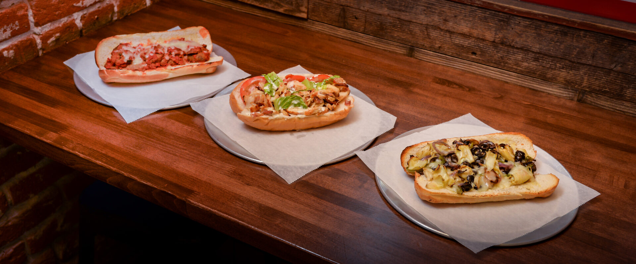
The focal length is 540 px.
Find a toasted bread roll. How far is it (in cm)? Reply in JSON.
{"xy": [476, 169], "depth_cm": 77.0}
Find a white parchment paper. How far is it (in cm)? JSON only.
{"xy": [476, 215], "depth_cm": 73.3}
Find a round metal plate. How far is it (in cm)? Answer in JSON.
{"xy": [520, 240], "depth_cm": 70.1}
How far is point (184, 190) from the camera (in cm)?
77.9
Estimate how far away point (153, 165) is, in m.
0.824
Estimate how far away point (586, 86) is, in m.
1.037
